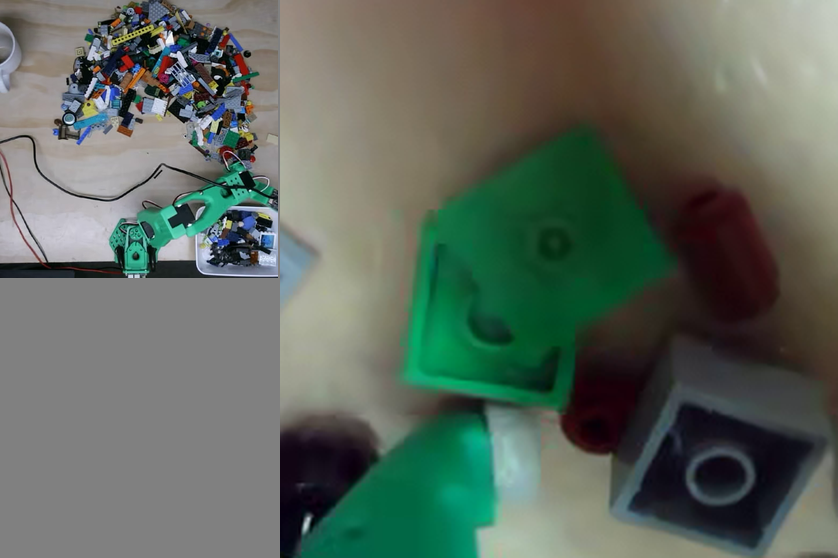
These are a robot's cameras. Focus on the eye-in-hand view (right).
Question: For this image, determine the depth of the green plate at (535,279).
Answer: 11.2 cm

Question: Depth to the small grey square Lego at (721,471), please.
Answer: 11.1 cm

Question: Not the pixel distance, the real one: how far is the green plate at (535,279) from the small grey square Lego at (721,471)?
Answer: 4.0 cm

